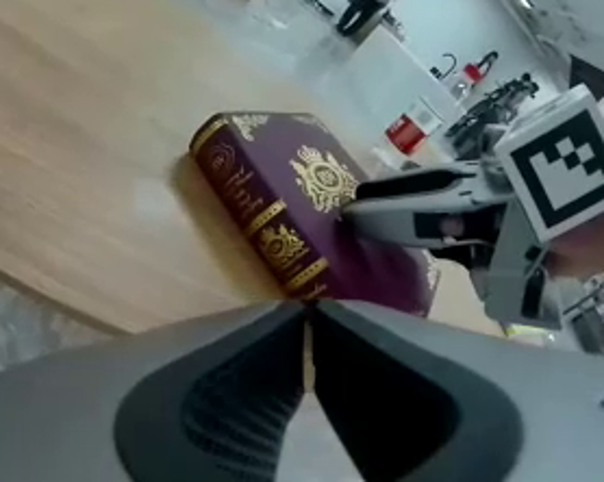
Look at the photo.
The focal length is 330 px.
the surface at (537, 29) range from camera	425.2 centimeters
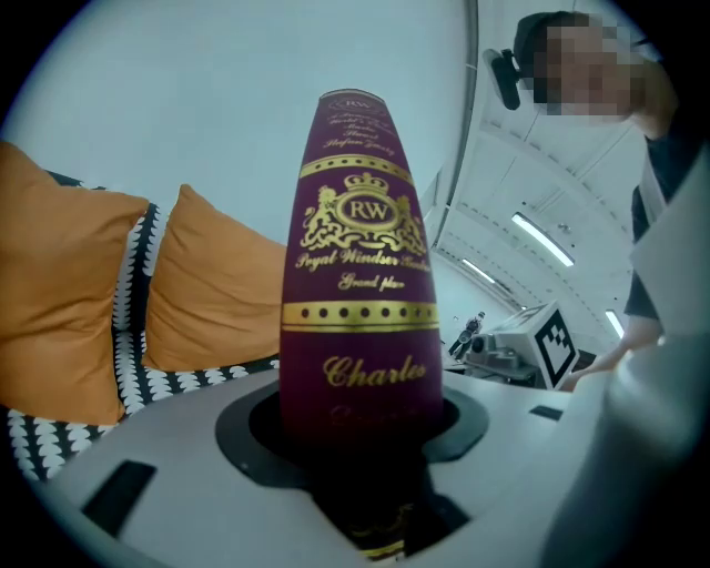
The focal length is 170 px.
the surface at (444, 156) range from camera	144.3 centimeters
